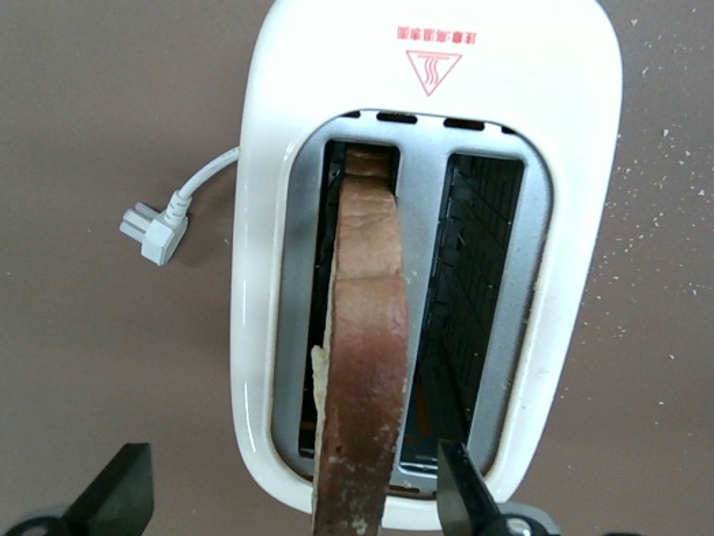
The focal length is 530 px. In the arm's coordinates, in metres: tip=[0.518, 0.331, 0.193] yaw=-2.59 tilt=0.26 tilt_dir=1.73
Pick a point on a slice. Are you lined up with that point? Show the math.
Slice: pixel (359, 368)
Going straight down, the gripper lands at: (314, 379)
Offset right in the picture ≈ 0.021 m
Offset up in the picture ≈ 0.047 m
Picture right, in the arm's axes = (cos(yaw), sin(yaw)) = (cos(-2.59), sin(-2.59)) = (-0.852, -0.524)
Picture up, in the arm's axes = (-sin(yaw), cos(yaw)) = (0.524, -0.852)
Move = offset right * picture right + offset up * picture up = 0.021 * (-0.852, -0.524) + 0.047 * (0.524, -0.852) = (0.007, -0.051) m
Target = tip + move = (0.518, 0.331) + (0.007, -0.051) = (0.525, 0.280) m
Distance to move = sqrt(0.007^2 + (-0.051)^2) = 0.051 m
Lined up (within 0.02 m)? 0.051 >= 0.02, so no
